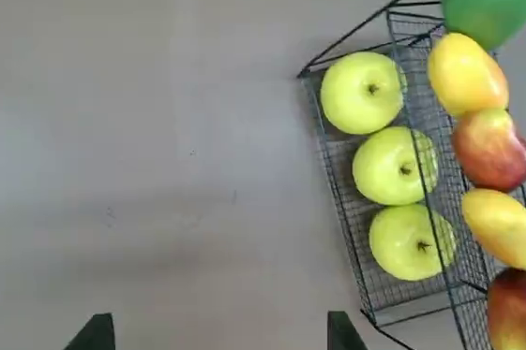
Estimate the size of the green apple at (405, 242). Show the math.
Physical size ≈ 10.8 cm
Edge pixels: (371, 247), (454, 237)
Size in the image = √((454 − 371)² + (247 − 237)²) = 84 px
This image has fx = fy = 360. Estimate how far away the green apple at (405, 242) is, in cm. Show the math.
Depth = focal length × physical size ÷ size in the image = 360 × 10.8 ÷ 84 = 46.3 cm
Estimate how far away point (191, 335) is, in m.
0.584
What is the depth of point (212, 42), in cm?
55.6
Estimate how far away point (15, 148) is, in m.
0.560
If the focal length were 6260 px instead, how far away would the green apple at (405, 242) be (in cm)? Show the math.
Depth = focal length × physical size ÷ size in the image = 6260 × 10.8 ÷ 84 = 804.9 cm
